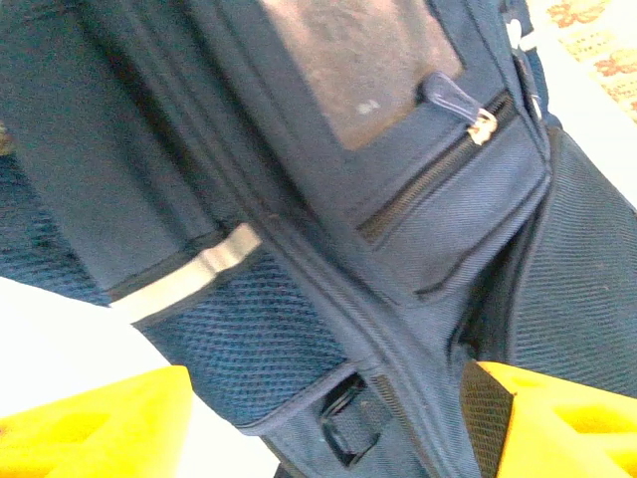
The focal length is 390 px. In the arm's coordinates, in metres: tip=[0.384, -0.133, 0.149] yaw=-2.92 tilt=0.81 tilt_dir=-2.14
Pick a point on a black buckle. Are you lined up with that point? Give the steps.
Black buckle: pixel (348, 423)
Where the gripper would land if lowered straight down: (218, 340)
Offset right in the picture ≈ 0.057 m
Offset up in the picture ≈ -0.043 m
Picture right, in the arm's axes = (cos(yaw), sin(yaw)) = (cos(-2.92), sin(-2.92)) = (-0.976, -0.220)
Picture up, in the arm's axes = (-sin(yaw), cos(yaw)) = (0.220, -0.976)
Move = offset right · picture right + offset up · picture up = 0.057 · (-0.976, -0.220) + (-0.043) · (0.220, -0.976) = (-0.065, 0.029) m
Target = tip + move = (0.384, -0.133) + (-0.065, 0.029) = (0.319, -0.104) m
Length of the move = √((-0.065)² + 0.029²) = 0.071 m
Lined up (within 0.02 m)? 0.071 ≥ 0.02, so no
